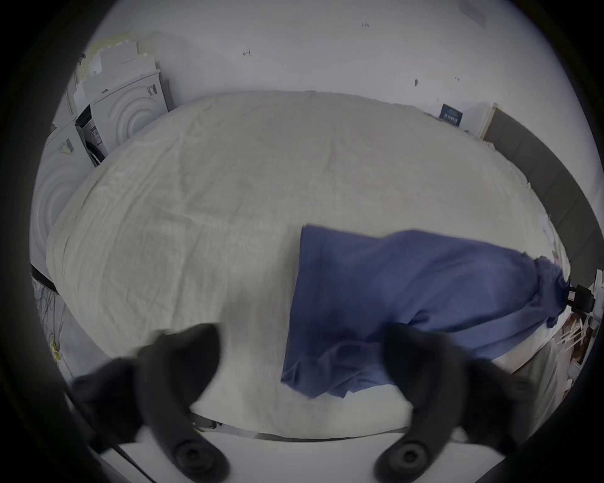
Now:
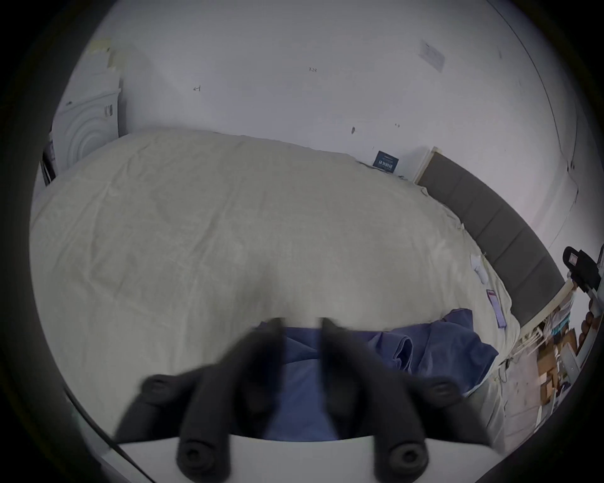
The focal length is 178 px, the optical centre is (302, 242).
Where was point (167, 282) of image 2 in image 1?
[304, 199]
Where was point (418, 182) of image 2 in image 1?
[484, 138]
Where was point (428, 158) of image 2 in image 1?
[490, 114]
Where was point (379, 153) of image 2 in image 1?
[444, 106]
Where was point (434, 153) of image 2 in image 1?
[495, 109]
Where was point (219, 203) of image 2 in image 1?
[328, 135]
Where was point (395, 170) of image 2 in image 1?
[460, 124]
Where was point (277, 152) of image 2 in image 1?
[352, 101]
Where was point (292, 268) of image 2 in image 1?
[421, 191]
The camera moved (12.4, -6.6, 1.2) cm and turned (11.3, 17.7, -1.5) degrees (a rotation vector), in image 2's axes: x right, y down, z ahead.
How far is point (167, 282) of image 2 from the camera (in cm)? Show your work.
Match in image 1: (304, 199)
Lens distortion: too large to triangulate
Estimated depth ≈ 19.6 cm
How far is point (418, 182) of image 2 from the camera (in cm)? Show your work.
Match in image 1: (484, 138)
Lens distortion: too large to triangulate
Estimated depth ≈ 104.5 cm
